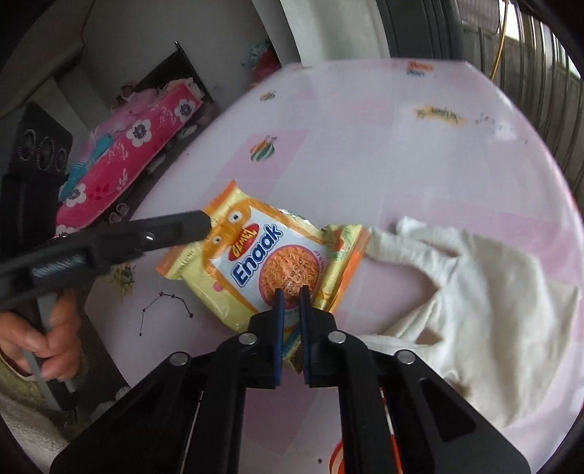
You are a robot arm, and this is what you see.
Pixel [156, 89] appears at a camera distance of 175.1 cm.
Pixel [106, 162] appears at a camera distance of 128.3 cm.
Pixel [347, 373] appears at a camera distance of 6.0 cm.
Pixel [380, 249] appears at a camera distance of 13.2 cm.
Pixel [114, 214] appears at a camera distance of 153.6 cm.
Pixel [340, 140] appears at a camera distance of 22.0 cm.
